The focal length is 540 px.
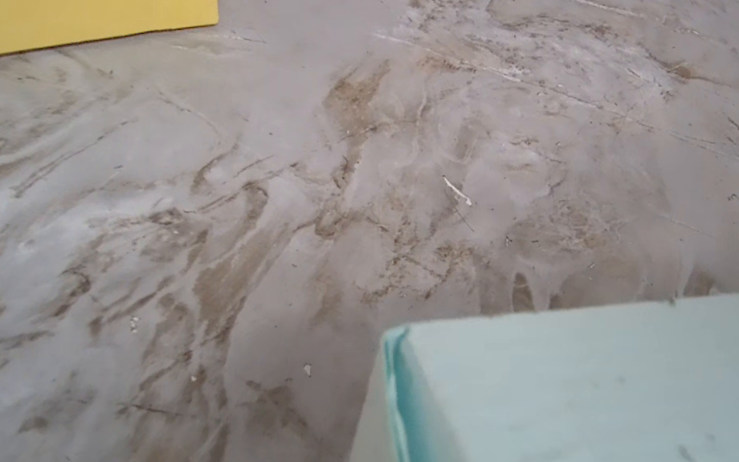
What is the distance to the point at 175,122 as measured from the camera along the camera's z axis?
0.248 m

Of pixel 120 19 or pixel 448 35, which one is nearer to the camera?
pixel 120 19

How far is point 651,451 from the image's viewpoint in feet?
0.198

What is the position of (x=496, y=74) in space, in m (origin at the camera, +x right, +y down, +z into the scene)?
(0.074, -0.082, 0.320)

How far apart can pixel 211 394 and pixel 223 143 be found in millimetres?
112

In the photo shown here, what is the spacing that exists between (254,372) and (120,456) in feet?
0.145

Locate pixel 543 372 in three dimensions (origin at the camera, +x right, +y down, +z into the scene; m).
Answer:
(0.023, 0.018, 0.069)

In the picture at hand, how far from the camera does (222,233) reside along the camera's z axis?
0.213 m

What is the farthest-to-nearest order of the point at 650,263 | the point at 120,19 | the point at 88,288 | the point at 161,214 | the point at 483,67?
the point at 483,67, the point at 120,19, the point at 650,263, the point at 161,214, the point at 88,288

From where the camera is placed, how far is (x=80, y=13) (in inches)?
10.23

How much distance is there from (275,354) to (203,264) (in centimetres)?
4.4

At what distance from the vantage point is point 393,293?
0.683 feet

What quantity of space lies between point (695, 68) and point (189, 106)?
325 mm

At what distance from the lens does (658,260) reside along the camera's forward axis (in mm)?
244

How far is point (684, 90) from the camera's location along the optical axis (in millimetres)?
347

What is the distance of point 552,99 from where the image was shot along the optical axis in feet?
1.030

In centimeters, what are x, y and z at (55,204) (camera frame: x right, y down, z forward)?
(-11.5, -0.8, 20.9)

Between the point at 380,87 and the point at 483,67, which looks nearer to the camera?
the point at 380,87

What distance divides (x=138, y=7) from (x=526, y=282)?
0.214 m

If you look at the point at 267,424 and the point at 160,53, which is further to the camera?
the point at 160,53

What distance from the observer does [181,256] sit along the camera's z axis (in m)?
0.204

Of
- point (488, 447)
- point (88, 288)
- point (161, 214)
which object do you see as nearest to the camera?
point (488, 447)

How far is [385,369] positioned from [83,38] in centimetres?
25.6
